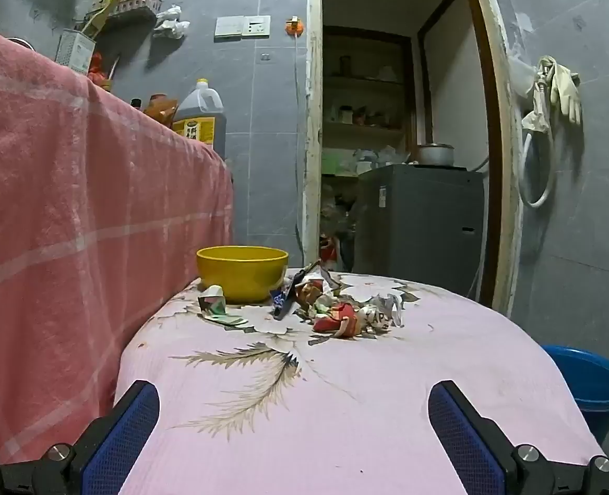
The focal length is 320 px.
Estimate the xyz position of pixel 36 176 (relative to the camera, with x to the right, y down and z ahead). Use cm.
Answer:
(-15.9, -5.0, 14.0)

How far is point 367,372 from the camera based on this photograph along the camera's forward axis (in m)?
0.24

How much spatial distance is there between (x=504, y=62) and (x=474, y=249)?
2.772 feet

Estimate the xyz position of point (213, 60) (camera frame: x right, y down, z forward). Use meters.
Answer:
(-0.265, -0.583, 0.837)

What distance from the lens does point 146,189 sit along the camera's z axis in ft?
1.05

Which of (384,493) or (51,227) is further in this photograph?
(51,227)

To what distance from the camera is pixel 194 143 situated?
1.598 ft

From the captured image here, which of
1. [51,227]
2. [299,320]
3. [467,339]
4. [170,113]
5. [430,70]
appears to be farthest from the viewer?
[430,70]

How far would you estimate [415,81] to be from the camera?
199.9 cm

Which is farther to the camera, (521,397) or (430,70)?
(430,70)

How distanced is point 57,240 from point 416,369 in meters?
0.29

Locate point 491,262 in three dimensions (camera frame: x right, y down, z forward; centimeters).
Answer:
(69.3, 3.5, 104.3)

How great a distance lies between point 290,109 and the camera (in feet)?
2.87

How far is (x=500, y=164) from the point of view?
0.98 metres

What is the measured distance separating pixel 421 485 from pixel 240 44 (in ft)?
3.50

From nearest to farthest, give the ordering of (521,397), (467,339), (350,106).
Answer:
(521,397) < (467,339) < (350,106)

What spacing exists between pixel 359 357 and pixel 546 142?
1066 millimetres

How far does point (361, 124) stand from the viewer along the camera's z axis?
83.76 inches

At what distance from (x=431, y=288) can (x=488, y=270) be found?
0.76 meters

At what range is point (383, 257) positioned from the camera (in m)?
1.36

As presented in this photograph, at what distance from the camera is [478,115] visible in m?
1.35

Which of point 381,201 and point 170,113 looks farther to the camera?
point 381,201

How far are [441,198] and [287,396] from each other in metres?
1.29
